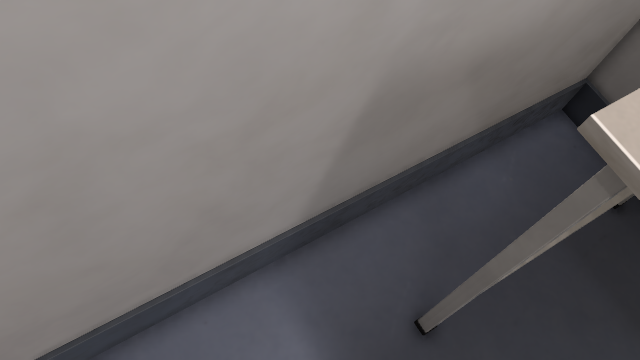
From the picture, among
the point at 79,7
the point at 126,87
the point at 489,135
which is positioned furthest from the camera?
the point at 489,135

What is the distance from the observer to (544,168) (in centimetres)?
145.8

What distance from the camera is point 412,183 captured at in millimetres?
1324

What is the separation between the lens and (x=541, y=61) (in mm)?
1139

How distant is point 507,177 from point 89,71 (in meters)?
1.16

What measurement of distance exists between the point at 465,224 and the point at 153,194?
84.1 cm

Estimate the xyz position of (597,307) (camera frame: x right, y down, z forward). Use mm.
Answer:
(624, 287, 1300)

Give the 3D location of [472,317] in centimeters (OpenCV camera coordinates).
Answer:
(32.7, 29.5, 123.9)

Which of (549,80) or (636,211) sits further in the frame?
(636,211)

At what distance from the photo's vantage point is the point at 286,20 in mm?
564

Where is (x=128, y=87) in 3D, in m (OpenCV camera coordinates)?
(-0.171, -0.083, 0.516)

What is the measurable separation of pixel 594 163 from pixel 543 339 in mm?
514

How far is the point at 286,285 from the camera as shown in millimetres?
1204

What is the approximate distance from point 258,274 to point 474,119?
1.829ft

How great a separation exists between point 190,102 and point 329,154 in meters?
0.37

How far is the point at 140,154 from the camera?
24.29 inches

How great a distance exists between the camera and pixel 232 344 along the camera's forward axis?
3.706 ft

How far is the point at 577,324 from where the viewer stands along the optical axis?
1272 mm

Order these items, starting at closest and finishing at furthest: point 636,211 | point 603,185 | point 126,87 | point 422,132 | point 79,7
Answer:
point 79,7 → point 126,87 → point 603,185 → point 422,132 → point 636,211

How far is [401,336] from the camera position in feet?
3.92

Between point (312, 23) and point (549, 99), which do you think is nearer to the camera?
point (312, 23)

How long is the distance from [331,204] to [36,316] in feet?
1.84

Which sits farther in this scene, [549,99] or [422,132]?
[549,99]
